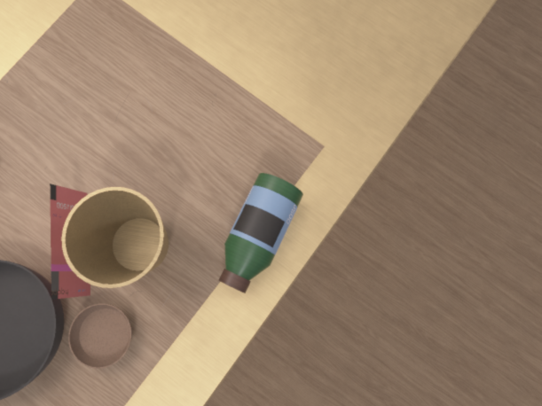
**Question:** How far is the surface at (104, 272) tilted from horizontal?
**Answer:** 81 degrees

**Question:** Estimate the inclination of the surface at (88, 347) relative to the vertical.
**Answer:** 89 degrees

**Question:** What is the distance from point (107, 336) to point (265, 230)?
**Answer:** 7.8 inches

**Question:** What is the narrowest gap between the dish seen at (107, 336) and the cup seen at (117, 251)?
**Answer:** 1.3 inches

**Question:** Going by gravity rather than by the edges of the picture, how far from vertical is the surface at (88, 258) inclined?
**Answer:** 9 degrees

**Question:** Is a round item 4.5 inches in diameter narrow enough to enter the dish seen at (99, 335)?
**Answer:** No

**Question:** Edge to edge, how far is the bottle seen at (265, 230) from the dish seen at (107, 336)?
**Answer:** 3.9 inches

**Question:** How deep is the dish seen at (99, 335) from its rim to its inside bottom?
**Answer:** 0.5 inches

